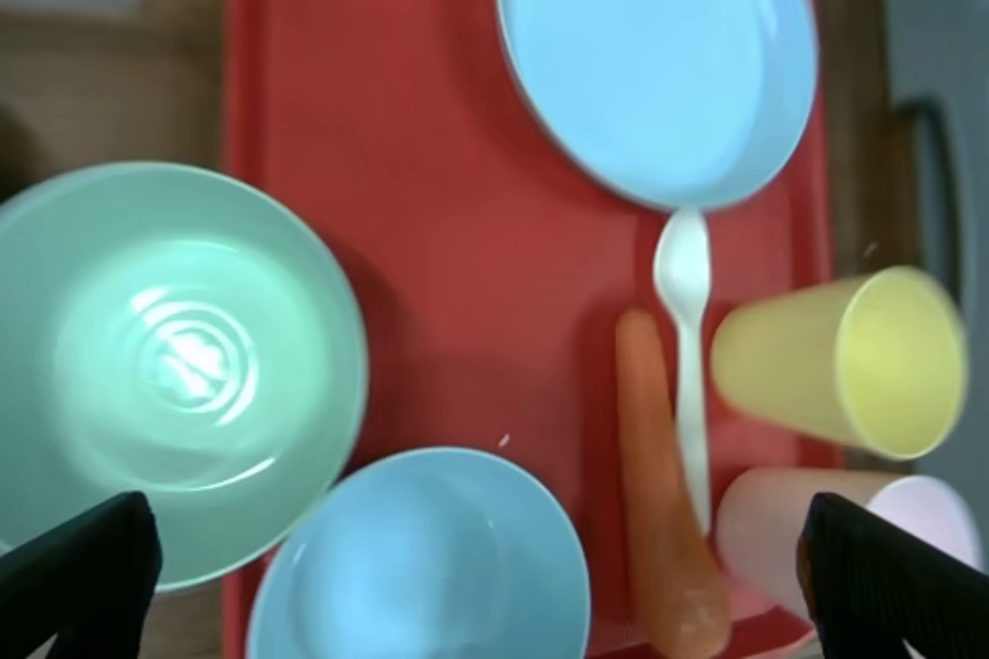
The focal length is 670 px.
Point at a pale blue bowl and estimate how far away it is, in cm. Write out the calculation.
Position in the image: (427, 569)
Edges: (280, 553), (581, 553)
Apparent span = 581 - 280 = 301 px
Actual span ≈ 10.9 cm
Distance = focal length * actual span / apparent span = 670 * 10.9 / 301 = 24.3 cm
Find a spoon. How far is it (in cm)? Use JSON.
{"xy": [682, 261], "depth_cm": 31.9}
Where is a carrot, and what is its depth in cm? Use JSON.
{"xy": [678, 586], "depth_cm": 27.5}
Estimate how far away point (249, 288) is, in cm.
23.8
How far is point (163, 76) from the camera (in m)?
0.249
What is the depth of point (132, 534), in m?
0.089
